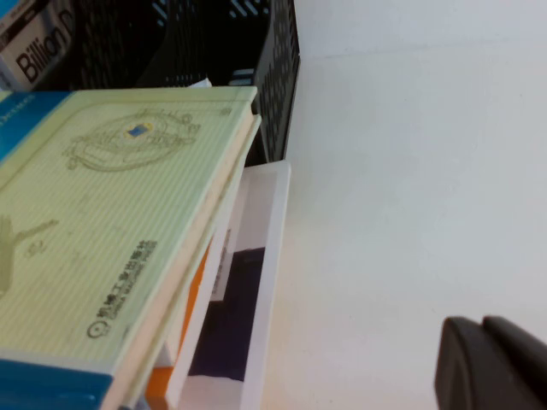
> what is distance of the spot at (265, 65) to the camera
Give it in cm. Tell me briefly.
38 cm.
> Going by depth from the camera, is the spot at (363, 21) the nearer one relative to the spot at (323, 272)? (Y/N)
N.
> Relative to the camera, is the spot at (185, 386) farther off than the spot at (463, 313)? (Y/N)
N.
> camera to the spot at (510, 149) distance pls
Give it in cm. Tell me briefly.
41 cm, roughly.
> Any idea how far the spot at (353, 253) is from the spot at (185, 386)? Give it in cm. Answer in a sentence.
It's about 16 cm.
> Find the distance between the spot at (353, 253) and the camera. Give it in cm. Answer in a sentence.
I'd say 35 cm.
